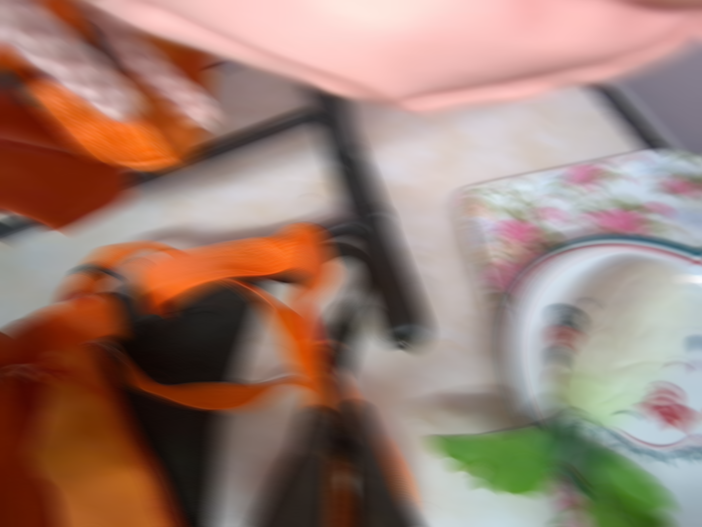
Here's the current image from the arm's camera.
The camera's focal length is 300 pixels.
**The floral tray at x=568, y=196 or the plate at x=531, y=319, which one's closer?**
The plate.

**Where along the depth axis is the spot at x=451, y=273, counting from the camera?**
29.8 centimetres.

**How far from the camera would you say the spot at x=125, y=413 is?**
28.3 centimetres.

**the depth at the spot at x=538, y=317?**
25.9 centimetres.

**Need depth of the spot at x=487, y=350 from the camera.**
26.8 centimetres.

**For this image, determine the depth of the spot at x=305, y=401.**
27.4 centimetres.

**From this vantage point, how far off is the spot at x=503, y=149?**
34.2 centimetres.

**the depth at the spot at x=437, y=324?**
28.2 centimetres.

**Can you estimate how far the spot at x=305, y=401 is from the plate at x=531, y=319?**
20.9 centimetres.

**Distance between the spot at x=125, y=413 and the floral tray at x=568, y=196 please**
48.6 centimetres.

